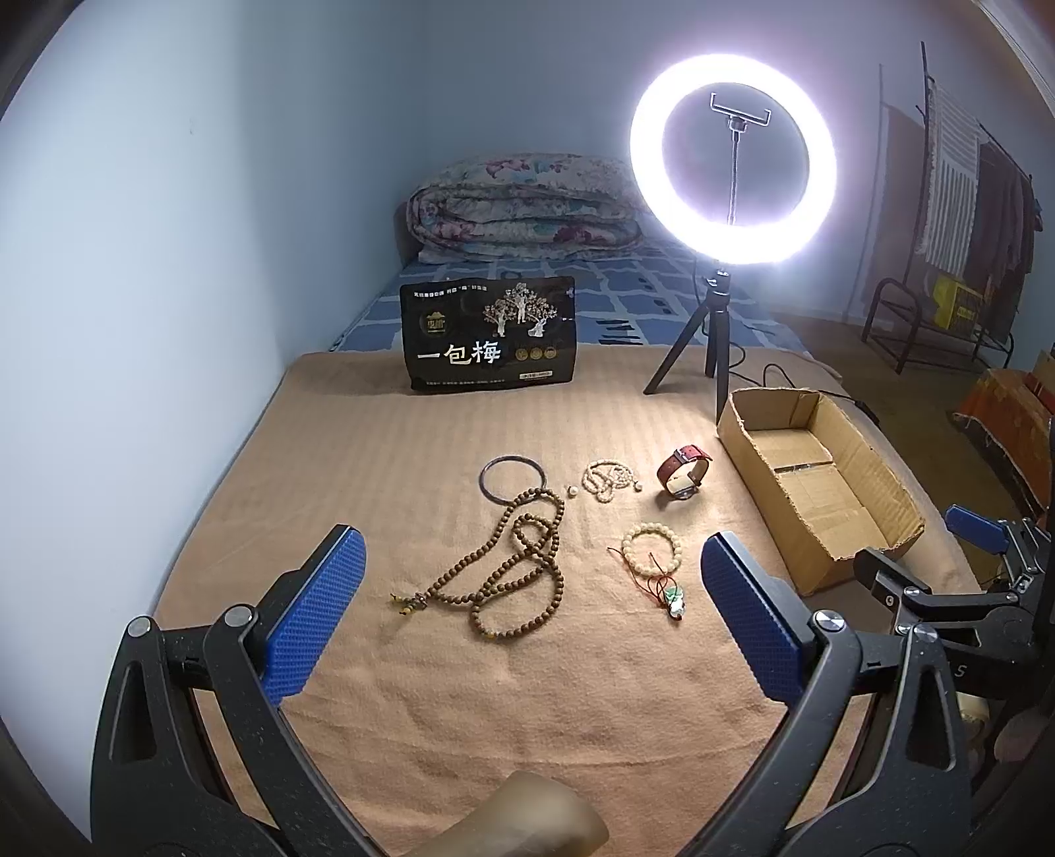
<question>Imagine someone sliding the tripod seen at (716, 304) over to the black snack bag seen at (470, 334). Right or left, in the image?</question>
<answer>left</answer>
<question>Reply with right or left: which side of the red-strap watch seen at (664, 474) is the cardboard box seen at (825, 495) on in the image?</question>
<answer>right</answer>
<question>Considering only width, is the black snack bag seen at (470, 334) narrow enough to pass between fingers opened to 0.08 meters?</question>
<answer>no</answer>
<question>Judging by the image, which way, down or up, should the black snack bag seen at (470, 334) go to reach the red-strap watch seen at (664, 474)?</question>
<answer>down</answer>
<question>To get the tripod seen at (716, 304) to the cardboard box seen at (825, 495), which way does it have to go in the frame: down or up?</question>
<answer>down</answer>
